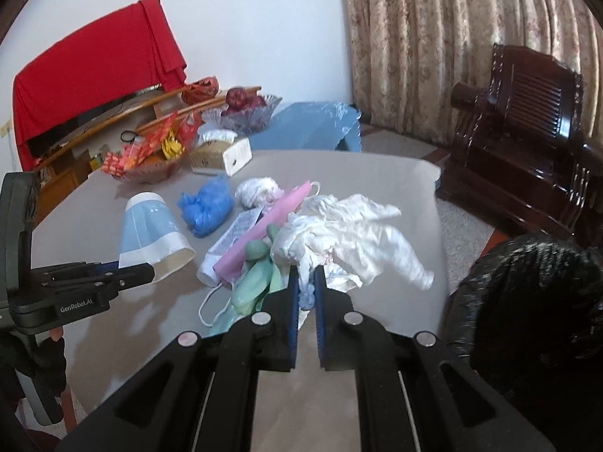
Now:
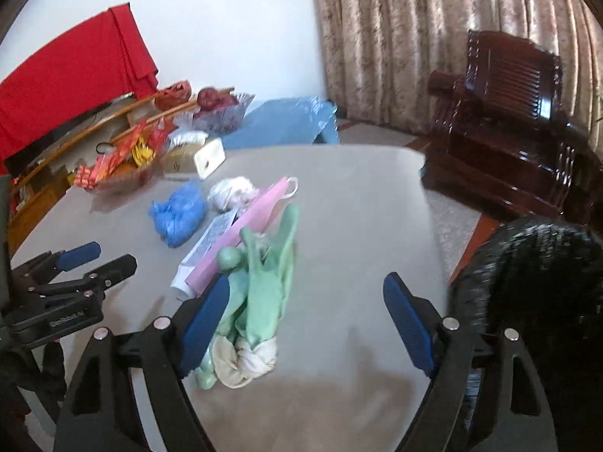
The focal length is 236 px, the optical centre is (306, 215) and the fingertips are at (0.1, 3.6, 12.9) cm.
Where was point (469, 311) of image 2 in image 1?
[461, 314]
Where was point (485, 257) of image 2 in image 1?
[483, 268]
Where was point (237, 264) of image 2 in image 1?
[262, 255]
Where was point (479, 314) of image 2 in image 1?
[470, 317]
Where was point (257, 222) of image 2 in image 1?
[282, 220]
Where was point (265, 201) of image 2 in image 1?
[290, 202]
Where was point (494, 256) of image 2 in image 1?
[491, 268]
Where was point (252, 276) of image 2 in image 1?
[275, 267]
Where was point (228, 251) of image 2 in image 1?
[256, 244]
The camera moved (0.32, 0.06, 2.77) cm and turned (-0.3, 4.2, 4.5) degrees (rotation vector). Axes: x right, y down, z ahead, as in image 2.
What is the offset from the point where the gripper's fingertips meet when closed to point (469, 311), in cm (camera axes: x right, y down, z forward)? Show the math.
In image 1: (461, 314)
Lens distortion: large, but it has little effect on this depth
Corrected for the turn = (461, 314) rotated by (0.3, -4.2, -4.5) degrees = (444, 297)
Shift in x = 444 - 469 = -25 px
Pixels from centre = 444 - 306 = 138 px
Depth = (focal length * move right - pixels from centre * move ahead) / shift = (236 * 0.32 - 138 * 2.77) / (-25) = (75.52 - 382.26) / (-25) = -306.74 / (-25) = 12.3 cm
Right of the camera ~ 11.2 cm
Down from the camera ~ 6.6 cm
Offset = (right, down, depth) - fingertips = (11.2, 6.6, 12.3) - (0.1, 3.6, 12.9) = (11.1, 3.0, -0.6) cm
Between the fingers? no
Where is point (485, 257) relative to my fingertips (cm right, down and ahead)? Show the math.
In image 1: (483, 268)
Lens distortion: too large to triangulate
Depth ~ 16.1 cm
Right of the camera ~ 15.7 cm
Down from the camera ~ 3.7 cm
Offset = (right, down, depth) - fingertips = (15.7, 3.7, 16.1) - (0.1, 3.6, 12.9) = (15.6, 0.1, 3.2) cm
Between the fingers? no
